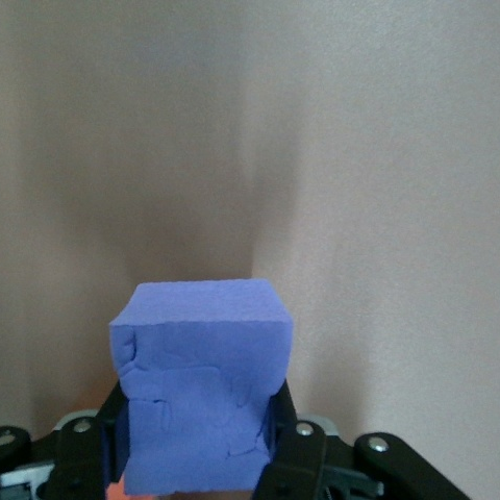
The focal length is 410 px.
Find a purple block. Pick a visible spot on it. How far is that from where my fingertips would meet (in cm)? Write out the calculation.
Where the fingertips would meet: at (204, 407), depth ≈ 16.4 cm
Purple block: at (201, 348), depth ≈ 13.0 cm
Ahead = object depth - fingertip depth = 13.0 - 16.4 = -3.4 cm
Right of the fingertips ≈ 0.1 cm
Down from the fingertips ≈ -3.2 cm
Total distance = √(ahead² + right² + down²) = √((-3.4)² + 0.1² + (-3.2)²) = 4.7 cm
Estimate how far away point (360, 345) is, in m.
0.22
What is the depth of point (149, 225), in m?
0.22
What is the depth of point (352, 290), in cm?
21.7
